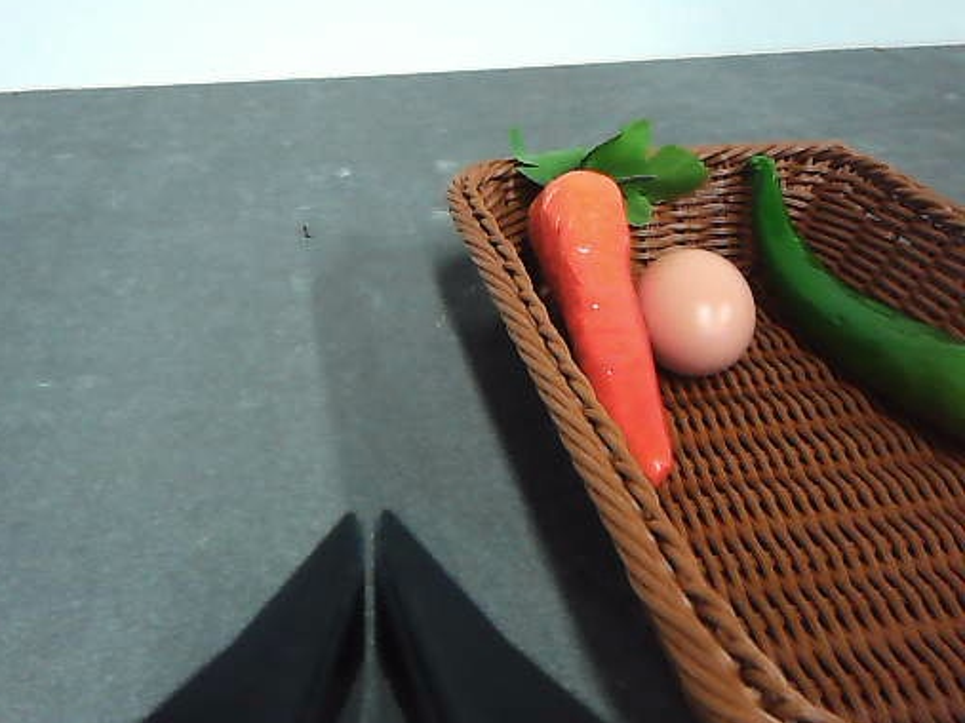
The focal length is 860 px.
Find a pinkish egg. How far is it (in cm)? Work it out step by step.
Location: (695, 299)
Endpoints: (681, 249), (716, 372)
Size in pixels = √((716 - 681)² + (372 - 249)²) = 128 px
Physical size ≈ 5.1 cm
Distance = focal length × physical size / size in pixels = 860 × 5.1 / 128 = 34.3 cm
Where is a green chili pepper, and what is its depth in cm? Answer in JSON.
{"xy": [886, 351], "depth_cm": 31.0}
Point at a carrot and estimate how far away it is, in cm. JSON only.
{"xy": [577, 214], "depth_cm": 34.2}
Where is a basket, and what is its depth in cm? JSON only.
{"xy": [794, 560], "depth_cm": 26.0}
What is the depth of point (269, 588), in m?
0.27
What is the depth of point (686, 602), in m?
0.18
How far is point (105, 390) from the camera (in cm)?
36.0
